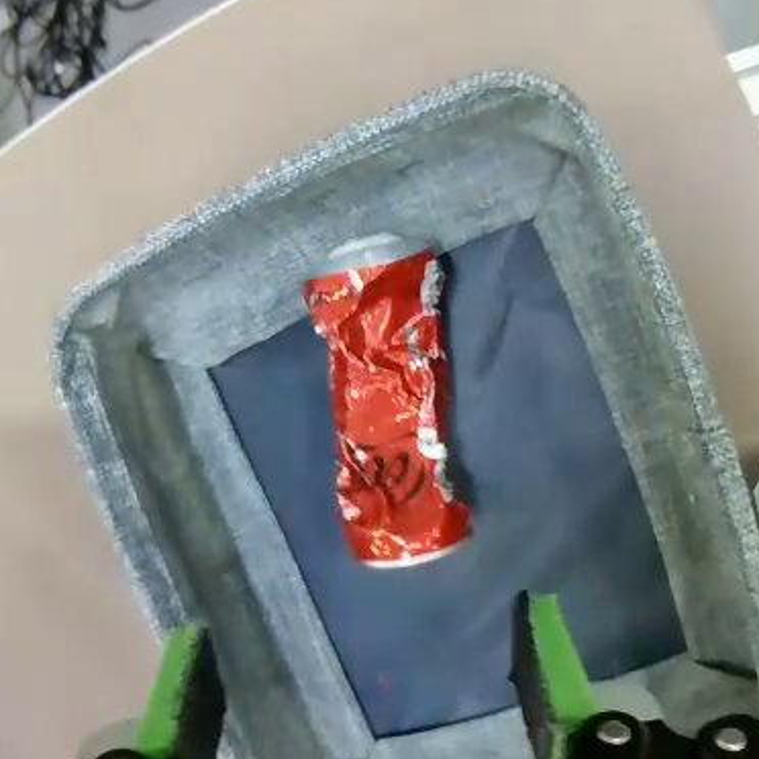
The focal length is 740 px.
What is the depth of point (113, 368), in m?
0.306
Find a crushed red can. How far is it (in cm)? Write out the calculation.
Location: (374, 305)
Edge pixels: (366, 236), (418, 561)
Apparent size = √((418 − 366)² + (561 − 236)²) = 329 px
True size ≈ 12.4 cm
Depth = focal length × true size ÷ apparent size = 740 × 12.4 ÷ 329 = 27.9 cm
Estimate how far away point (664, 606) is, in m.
0.297
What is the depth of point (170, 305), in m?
0.315
